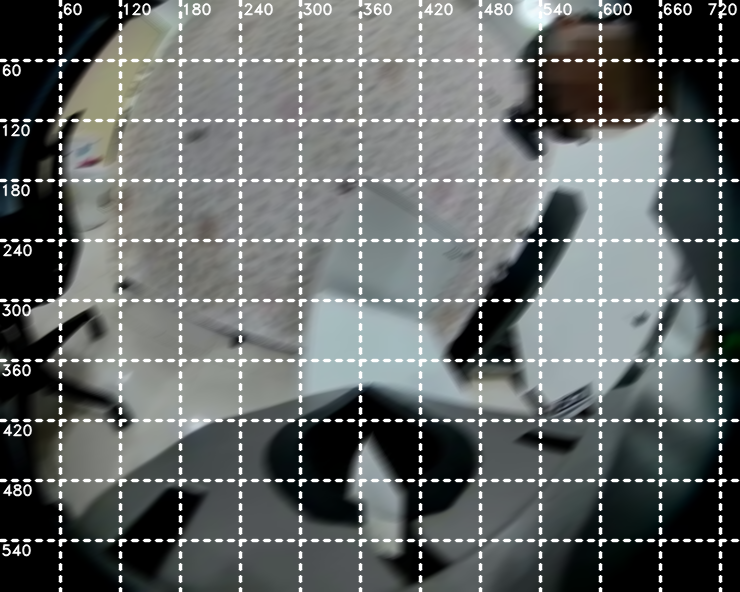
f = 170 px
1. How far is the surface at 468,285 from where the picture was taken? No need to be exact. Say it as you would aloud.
Eight hundred fifty-nine millimetres
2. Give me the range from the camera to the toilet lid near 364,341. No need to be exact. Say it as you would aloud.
Three hundred thirty-seven millimetres
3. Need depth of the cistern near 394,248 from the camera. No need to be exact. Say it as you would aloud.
Four hundred one millimetres
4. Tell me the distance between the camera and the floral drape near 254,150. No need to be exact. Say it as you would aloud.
Three hundred seventy-four millimetres
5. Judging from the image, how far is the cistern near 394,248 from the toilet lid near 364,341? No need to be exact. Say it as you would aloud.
Two hundred twenty-three millimetres
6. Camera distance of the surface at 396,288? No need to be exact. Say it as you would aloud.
Four hundred sixty millimetres
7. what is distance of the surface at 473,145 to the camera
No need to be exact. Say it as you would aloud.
Five hundred millimetres
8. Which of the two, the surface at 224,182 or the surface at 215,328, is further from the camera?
The surface at 215,328
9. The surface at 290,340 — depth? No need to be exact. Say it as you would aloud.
Seven hundred two millimetres
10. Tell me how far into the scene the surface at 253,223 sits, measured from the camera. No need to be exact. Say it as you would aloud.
Four hundred eighty millimetres
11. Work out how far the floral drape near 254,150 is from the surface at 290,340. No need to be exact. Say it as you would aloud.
Seven hundred eleven millimetres
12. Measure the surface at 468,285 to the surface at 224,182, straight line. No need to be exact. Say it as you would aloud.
One thousand one hundred nineteen millimetres
